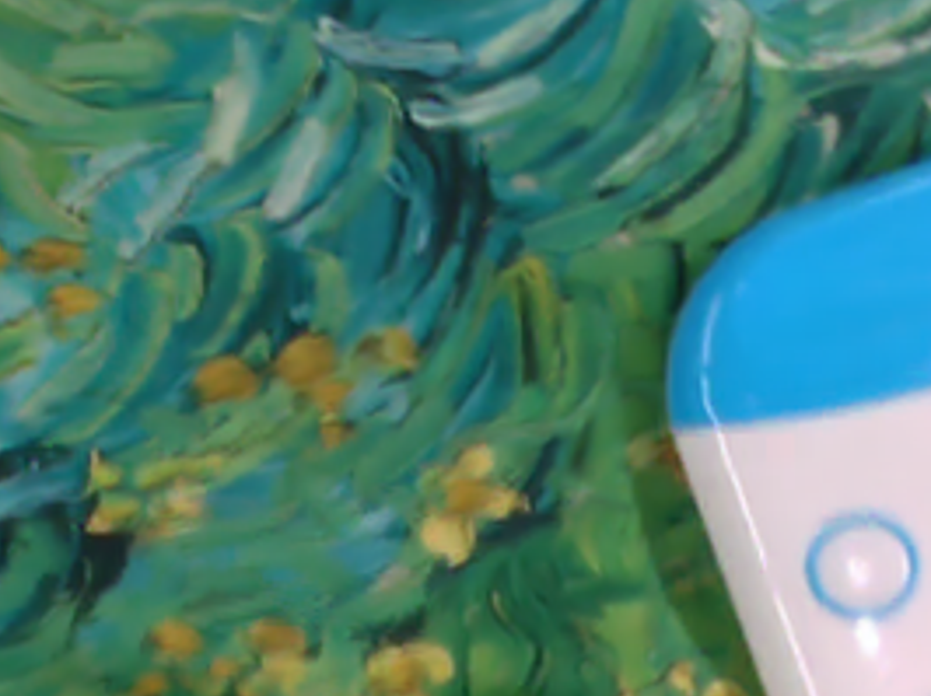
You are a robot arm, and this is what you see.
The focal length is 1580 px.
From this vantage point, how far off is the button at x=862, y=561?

38.6 centimeters.

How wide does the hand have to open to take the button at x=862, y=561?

2.6 centimeters.

